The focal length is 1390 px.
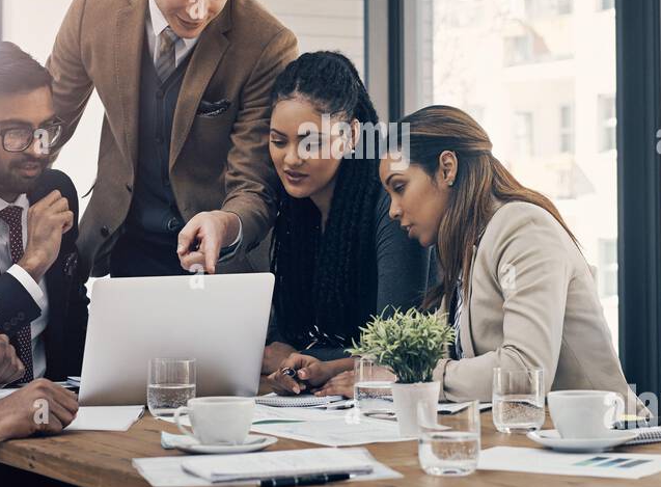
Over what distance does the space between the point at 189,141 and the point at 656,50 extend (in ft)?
4.61

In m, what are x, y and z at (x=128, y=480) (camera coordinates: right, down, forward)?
(-0.28, 0.33, 1.96)

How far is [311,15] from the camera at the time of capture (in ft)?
18.0

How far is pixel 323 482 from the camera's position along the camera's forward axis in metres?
1.87

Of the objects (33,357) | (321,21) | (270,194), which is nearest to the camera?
(33,357)

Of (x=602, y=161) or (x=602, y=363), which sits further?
(x=602, y=161)

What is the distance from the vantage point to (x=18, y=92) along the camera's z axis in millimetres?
3252

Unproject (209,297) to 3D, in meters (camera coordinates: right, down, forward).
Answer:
(-0.23, 0.10, 2.64)

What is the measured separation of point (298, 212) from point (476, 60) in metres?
1.47

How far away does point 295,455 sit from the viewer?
2.03m

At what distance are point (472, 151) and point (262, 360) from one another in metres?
0.69

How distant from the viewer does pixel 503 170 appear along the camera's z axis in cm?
318

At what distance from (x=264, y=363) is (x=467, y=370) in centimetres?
80

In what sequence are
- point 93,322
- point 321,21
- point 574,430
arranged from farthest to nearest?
point 321,21
point 93,322
point 574,430

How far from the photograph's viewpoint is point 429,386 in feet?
7.11

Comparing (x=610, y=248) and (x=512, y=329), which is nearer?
(x=512, y=329)

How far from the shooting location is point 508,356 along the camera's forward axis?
2688 mm

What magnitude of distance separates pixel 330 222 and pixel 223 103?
1.86 ft

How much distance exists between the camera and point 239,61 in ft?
12.7

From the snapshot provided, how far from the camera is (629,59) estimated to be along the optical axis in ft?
13.5

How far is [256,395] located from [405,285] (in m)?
0.69

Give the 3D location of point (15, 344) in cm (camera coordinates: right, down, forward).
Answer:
(-69, 22, 304)

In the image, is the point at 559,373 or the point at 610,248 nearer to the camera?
the point at 559,373
